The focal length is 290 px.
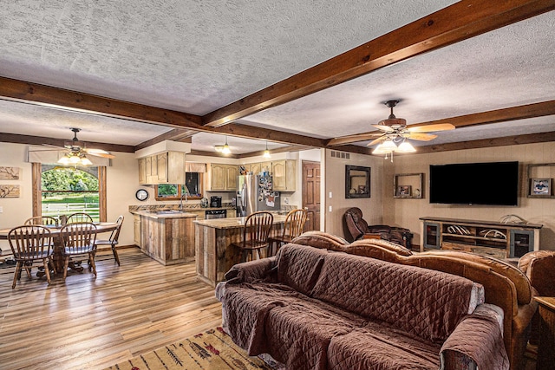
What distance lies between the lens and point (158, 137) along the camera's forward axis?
5.52 meters

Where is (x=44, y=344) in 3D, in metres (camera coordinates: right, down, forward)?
(-2.14, 1.46, 2.67)

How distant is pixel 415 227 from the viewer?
22.6 feet

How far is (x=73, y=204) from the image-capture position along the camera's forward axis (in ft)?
19.9

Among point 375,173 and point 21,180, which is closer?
point 21,180

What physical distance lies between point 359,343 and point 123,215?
20.4 ft

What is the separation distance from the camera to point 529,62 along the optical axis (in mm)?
2309

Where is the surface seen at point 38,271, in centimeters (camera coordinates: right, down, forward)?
(-382, 139, 464)

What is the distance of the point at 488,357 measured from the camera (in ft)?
4.96

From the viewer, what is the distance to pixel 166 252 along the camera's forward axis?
17.2ft

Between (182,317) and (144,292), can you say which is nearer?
(182,317)

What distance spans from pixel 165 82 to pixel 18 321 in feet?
9.79

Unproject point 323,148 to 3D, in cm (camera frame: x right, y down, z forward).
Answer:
(94, -74, 588)

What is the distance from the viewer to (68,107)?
2.97 m

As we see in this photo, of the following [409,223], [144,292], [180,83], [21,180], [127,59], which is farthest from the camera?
[409,223]

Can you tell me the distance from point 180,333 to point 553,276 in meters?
3.24

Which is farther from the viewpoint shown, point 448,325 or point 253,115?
point 253,115

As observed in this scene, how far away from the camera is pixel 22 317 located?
3199mm

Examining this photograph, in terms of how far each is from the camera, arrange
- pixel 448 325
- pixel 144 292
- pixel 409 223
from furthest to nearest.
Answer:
pixel 409 223
pixel 144 292
pixel 448 325

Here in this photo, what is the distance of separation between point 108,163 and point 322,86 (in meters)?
5.60

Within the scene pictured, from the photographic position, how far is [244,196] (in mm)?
6984

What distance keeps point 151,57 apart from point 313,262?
223 centimetres

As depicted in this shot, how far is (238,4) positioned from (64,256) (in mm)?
4667
